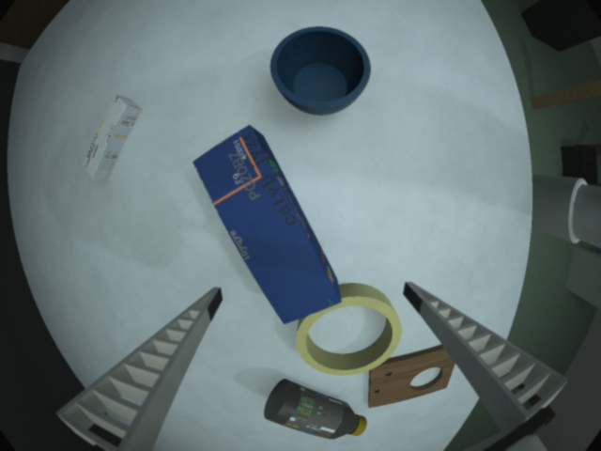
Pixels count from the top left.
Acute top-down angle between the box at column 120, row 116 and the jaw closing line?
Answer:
around 49°
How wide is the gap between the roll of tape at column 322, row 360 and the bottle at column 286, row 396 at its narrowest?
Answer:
around 40 mm
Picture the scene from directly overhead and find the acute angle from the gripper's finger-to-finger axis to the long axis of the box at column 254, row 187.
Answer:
around 63°
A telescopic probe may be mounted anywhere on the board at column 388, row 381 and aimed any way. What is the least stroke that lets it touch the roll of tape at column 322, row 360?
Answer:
around 14 mm
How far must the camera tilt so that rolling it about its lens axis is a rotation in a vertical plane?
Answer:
around 77°
